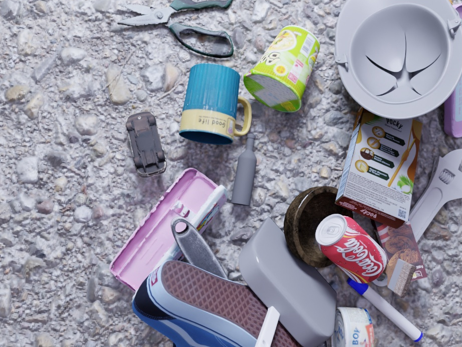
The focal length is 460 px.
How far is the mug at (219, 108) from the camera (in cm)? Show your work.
Endpoints: (215, 64), (215, 144)
True span ≈ 12.4 cm
Apparent span = 144 − 64 = 80 px
Distance = focal length × true span ÷ apparent span = 460 × 12.4 ÷ 80 = 71.3 cm
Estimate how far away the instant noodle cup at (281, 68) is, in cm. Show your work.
Endpoints: (295, 25), (268, 107)
True span ≈ 13.4 cm
Apparent span = √((295 − 268)² + (107 − 25)²) = 86 px
Distance = focal length × true span ÷ apparent span = 460 × 13.4 ÷ 86 = 71.7 cm
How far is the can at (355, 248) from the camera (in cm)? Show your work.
Endpoints: (322, 220), (378, 277)
True span ≈ 11.6 cm
Apparent span = √((378 − 322)² + (277 − 220)²) = 80 px
Distance = focal length × true span ÷ apparent span = 460 × 11.6 ÷ 80 = 66.7 cm
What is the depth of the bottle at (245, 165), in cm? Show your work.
Endpoints: (252, 133), (240, 205)
True span ≈ 11.5 cm
Apparent span = √((252 − 240)² + (205 − 133)²) = 73 px
Distance = focal length × true span ÷ apparent span = 460 × 11.5 ÷ 73 = 72.5 cm
